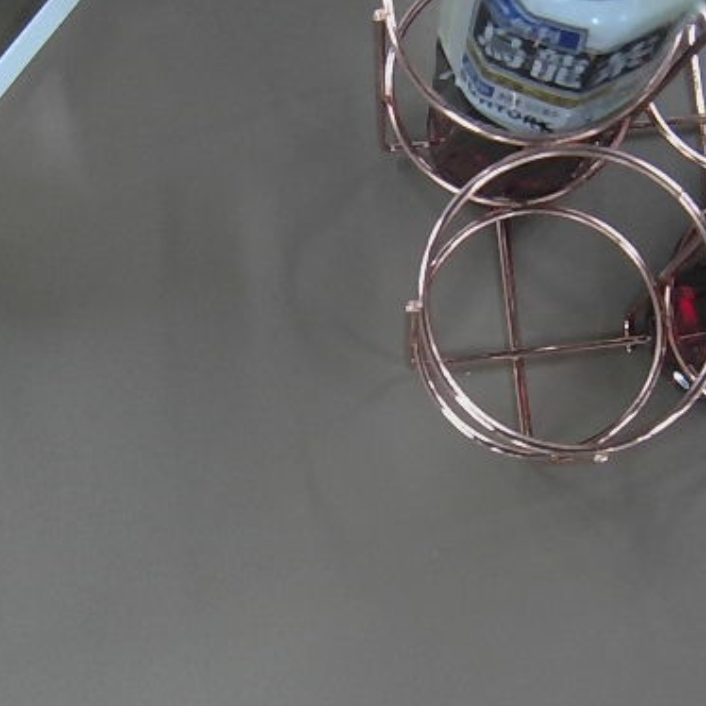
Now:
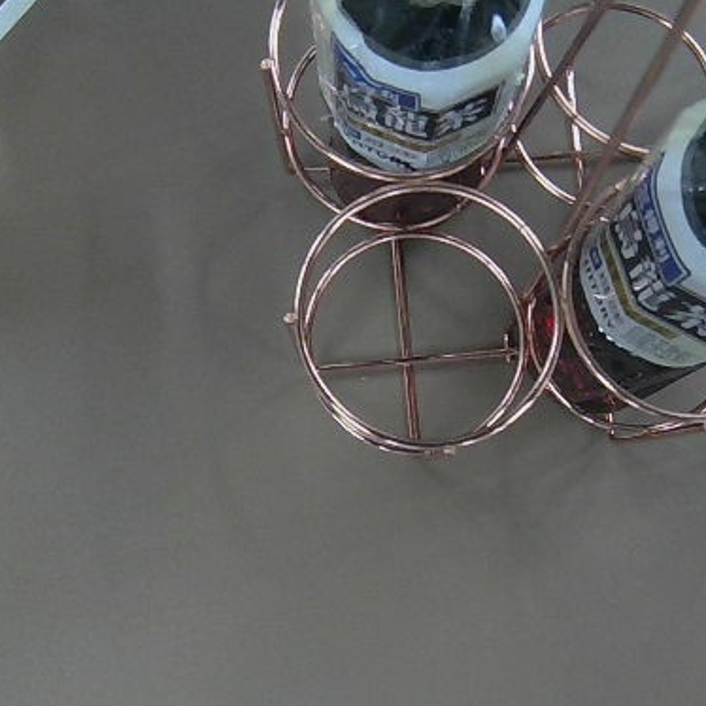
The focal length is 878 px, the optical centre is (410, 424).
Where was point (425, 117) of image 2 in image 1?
[586, 62]
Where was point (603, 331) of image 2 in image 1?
out of view
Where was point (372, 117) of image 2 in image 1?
[516, 67]
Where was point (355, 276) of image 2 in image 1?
[459, 261]
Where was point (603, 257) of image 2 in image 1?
out of view
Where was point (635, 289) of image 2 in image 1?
out of view
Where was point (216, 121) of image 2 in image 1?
[300, 96]
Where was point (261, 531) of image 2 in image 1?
[360, 543]
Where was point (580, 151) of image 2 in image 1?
[702, 115]
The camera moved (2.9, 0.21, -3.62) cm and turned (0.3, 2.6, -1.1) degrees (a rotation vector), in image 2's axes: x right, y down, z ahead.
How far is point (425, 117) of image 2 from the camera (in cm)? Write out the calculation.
In image 1: (586, 62)
Lens distortion: small
With the camera's turn undone = (586, 62) rotated by (-0.3, -2.6, 1.1) degrees = (551, 73)
Disparity in x = 551 − 425 = 126 px
Pixels from centre = 551 − 410 = 141 px
Depth = (focal length × move right − pixels from centre × move ahead) / disparity = (878 × 2.9 − 141 × (-3.62)) / 126 = (2546.2 − (-510.42)) / 126 = 3056.62 / 126 = 24.3 cm
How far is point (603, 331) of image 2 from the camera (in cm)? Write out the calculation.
In image 1: out of view, so can't triangulate
Estimated depth ≈ 29.1 cm
